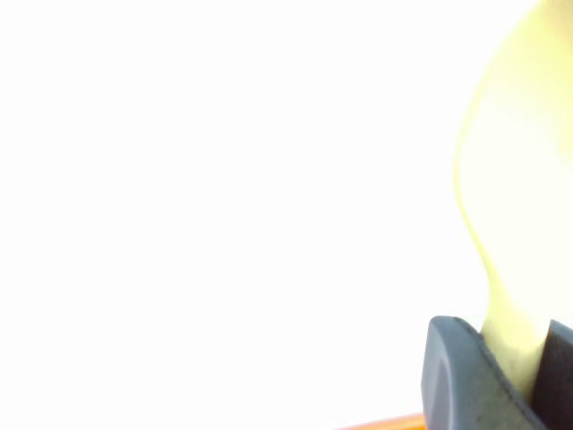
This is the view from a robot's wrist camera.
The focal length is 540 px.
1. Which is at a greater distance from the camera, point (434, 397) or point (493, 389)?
point (434, 397)
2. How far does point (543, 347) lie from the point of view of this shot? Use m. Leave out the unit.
0.102
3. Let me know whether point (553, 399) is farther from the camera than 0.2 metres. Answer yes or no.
no
